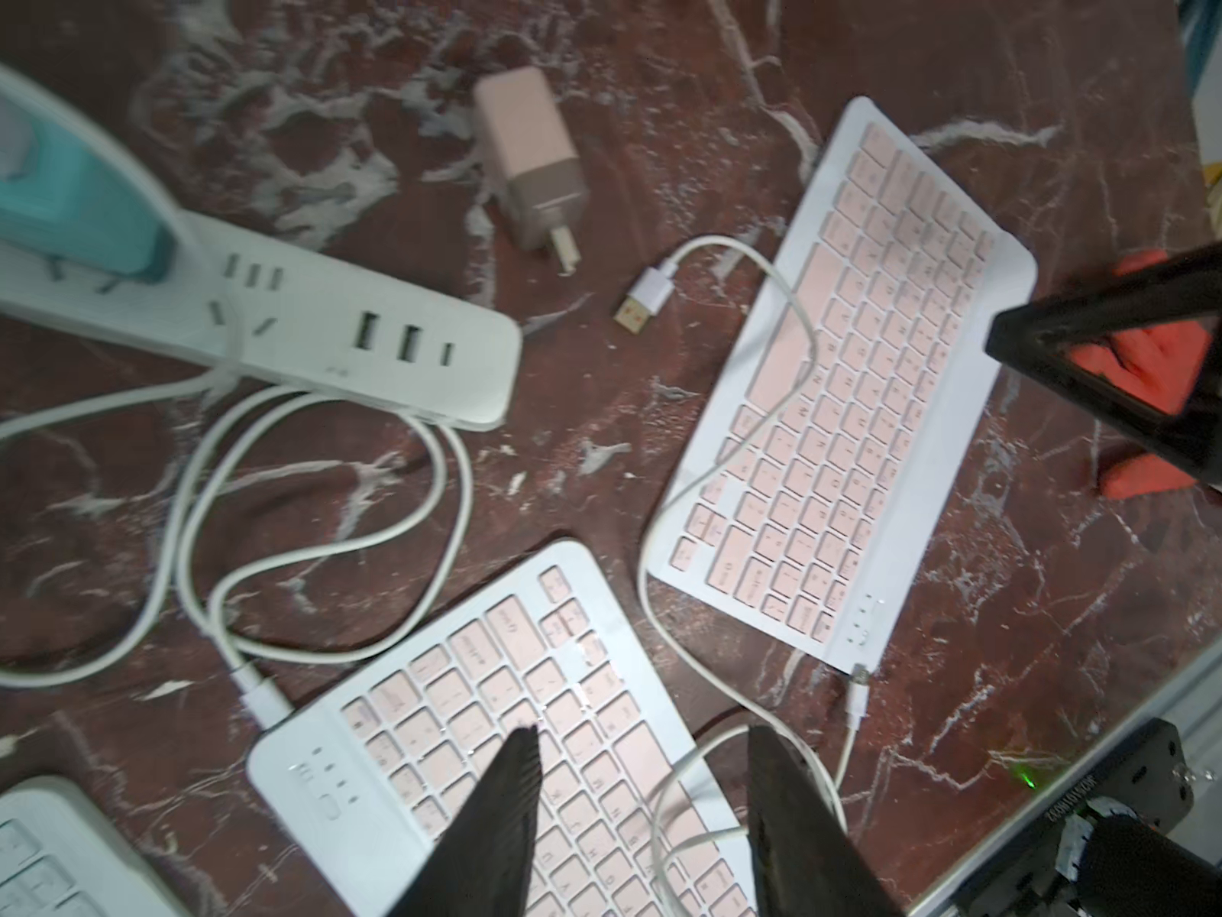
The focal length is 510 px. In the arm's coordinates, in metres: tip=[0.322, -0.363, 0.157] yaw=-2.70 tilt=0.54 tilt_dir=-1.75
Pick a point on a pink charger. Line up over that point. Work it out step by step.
Pink charger: at (536, 159)
Going straight down, the gripper lands at: (538, 569)
Offset right in the picture ≈ -0.004 m
Offset up in the picture ≈ 0.144 m
Picture right, in the arm's axes = (cos(yaw), sin(yaw)) = (cos(-2.70), sin(-2.70)) = (-0.904, -0.427)
Picture up, in the arm's axes = (-sin(yaw), cos(yaw)) = (0.427, -0.904)
Move = offset right · picture right + offset up · picture up = -0.004 · (-0.904, -0.427) + 0.144 · (0.427, -0.904) = (0.065, -0.128) m
Target = tip + move = (0.322, -0.363) + (0.065, -0.128) = (0.387, -0.491) m
Distance to move = √(0.065² + (-0.128)²) = 0.144 m
Lined up already (within 0.02 m)? 0.144 ≥ 0.02, so no
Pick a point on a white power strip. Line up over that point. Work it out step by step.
White power strip: at (225, 317)
Going straight down, the gripper lands at: (538, 569)
Offset right in the picture ≈ -0.102 m
Offset up in the picture ≈ 0.090 m
Picture right, in the arm's axes = (cos(yaw), sin(yaw)) = (cos(-2.70), sin(-2.70)) = (-0.904, -0.427)
Picture up, in the arm's axes = (-sin(yaw), cos(yaw)) = (0.427, -0.904)
Move = offset right · picture right + offset up · picture up = -0.102 · (-0.904, -0.427) + 0.090 · (0.427, -0.904) = (0.131, -0.038) m
Target = tip + move = (0.322, -0.363) + (0.131, -0.038) = (0.453, -0.401) m
Distance to move = √(0.131² + (-0.038)²) = 0.136 m
Lined up already (within 0.02 m)? 0.136 ≥ 0.02, so no
